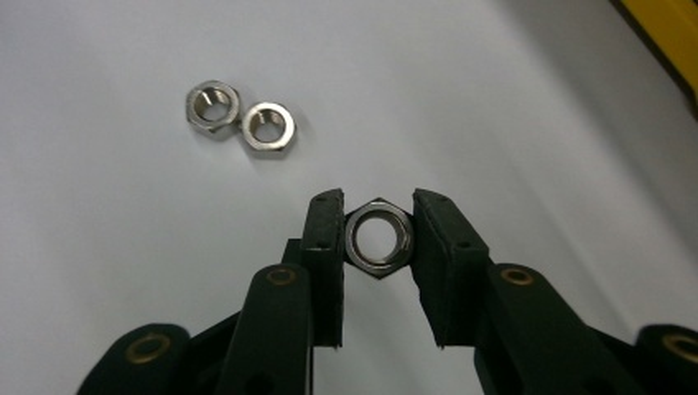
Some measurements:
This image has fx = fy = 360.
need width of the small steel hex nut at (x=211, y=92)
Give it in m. 0.022 metres.
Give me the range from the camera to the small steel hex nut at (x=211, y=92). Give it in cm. 14.9 centimetres.
